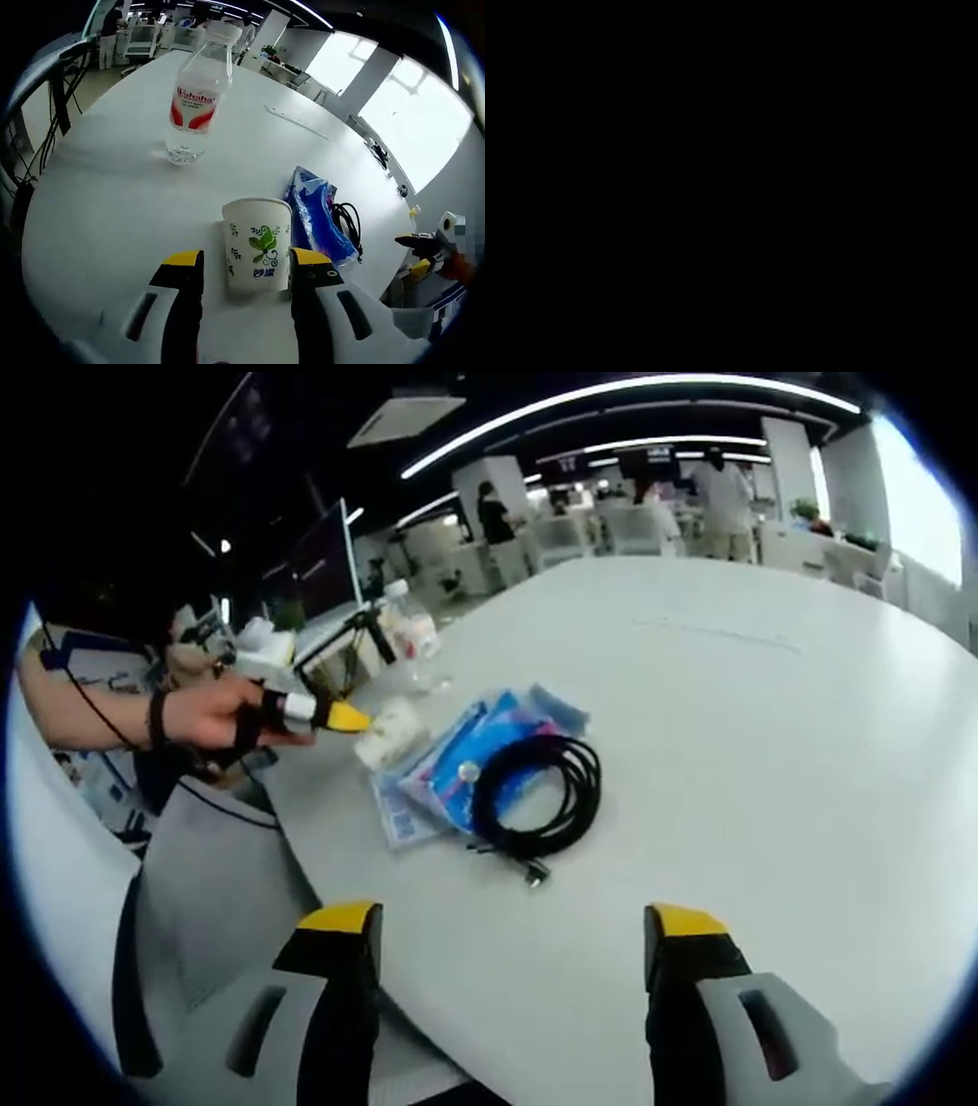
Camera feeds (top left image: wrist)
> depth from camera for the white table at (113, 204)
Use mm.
The distance between the camera and the white table at (113, 204) comes out to 129 mm.
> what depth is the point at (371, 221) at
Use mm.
The camera sees the point at (371, 221) at a depth of 348 mm.
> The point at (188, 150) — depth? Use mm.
The point at (188, 150) has a depth from the camera of 180 mm.
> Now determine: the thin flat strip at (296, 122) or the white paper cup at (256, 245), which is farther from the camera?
Of the pair the thin flat strip at (296, 122) and the white paper cup at (256, 245), the one farther out is the thin flat strip.
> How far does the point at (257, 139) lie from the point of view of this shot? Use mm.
Relative to the camera, the point at (257, 139) sits at a depth of 317 mm.
